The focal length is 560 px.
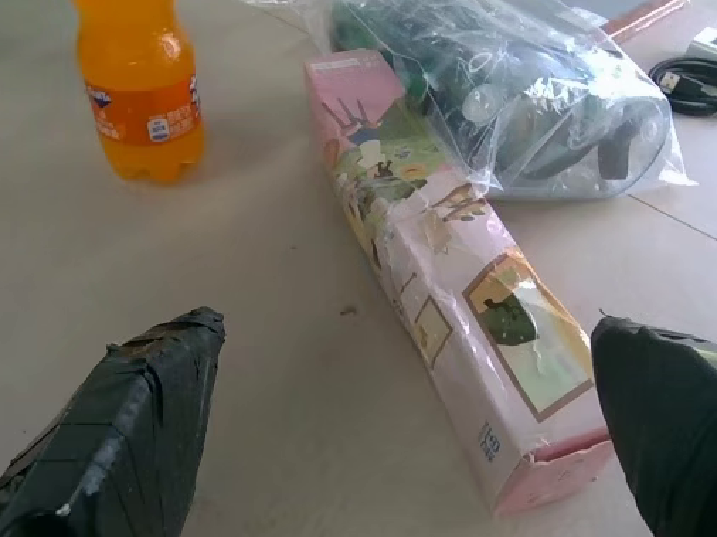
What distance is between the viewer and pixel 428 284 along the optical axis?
0.22 m

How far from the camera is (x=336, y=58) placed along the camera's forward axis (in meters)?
0.32

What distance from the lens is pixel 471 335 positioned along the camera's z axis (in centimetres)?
19.9

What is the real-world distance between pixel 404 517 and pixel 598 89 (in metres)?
0.23

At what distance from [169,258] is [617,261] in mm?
230

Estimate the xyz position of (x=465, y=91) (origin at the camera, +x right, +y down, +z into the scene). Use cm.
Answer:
(5.2, -8.5, 27.2)

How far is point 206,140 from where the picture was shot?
1.114 ft

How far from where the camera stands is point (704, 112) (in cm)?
39.8

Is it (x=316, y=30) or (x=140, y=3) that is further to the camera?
(x=316, y=30)

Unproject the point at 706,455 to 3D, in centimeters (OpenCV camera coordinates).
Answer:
(4.4, 2.3, 6.9)

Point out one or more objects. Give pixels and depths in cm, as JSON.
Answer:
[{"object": "pink box", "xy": [438, 291], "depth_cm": 21.4}, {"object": "plastic bag", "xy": [496, 84], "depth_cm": 26.7}]

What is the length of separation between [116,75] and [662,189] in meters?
0.31

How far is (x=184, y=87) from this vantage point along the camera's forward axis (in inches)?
11.31

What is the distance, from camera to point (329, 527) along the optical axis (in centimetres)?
18.8

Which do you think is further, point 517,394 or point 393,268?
point 393,268

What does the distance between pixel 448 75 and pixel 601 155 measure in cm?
9.7

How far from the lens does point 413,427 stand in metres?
0.22

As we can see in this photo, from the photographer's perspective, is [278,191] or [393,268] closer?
[393,268]
